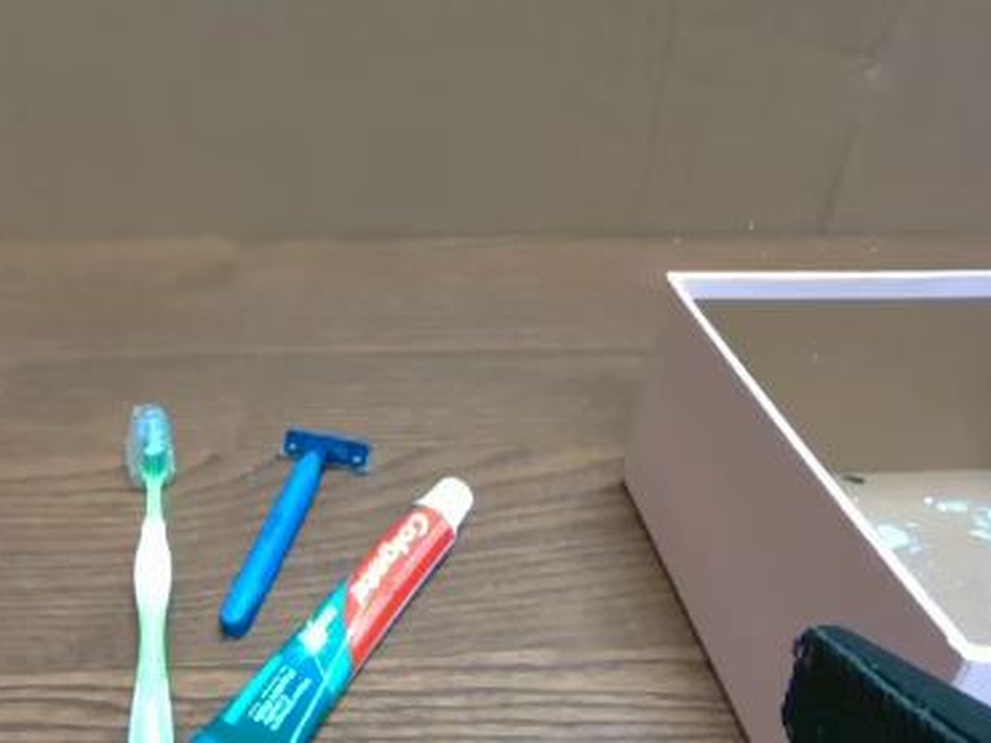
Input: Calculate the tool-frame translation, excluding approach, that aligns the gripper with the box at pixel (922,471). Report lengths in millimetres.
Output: 253 mm to the right, 150 mm down
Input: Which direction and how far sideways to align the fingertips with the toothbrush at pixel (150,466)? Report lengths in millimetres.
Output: 94 mm to the left
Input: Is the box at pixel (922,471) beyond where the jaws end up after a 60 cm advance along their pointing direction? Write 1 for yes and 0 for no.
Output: 0
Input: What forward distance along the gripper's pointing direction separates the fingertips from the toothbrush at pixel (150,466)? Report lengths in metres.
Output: about 0.242 m
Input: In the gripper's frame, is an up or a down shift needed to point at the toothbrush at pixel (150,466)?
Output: down
